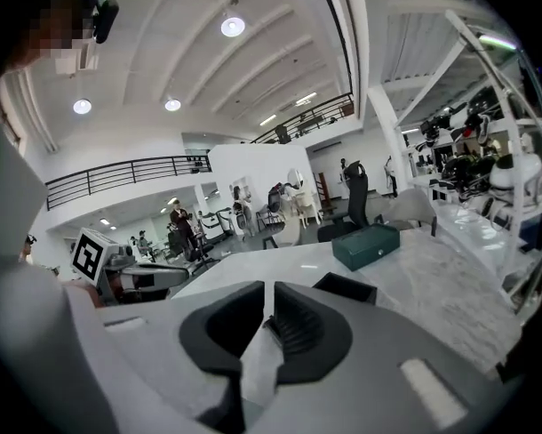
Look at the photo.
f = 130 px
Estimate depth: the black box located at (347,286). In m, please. approx. 0.28 meters
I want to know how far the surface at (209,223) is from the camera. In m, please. approx. 4.38 meters
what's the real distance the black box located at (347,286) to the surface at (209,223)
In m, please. approx. 4.71 meters
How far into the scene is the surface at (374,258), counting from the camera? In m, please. approx. 0.41 meters
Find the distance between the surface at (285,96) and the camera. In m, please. approx. 5.76 meters
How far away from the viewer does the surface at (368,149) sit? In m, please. approx. 4.12 meters
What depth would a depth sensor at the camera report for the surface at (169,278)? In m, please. approx. 0.17 meters
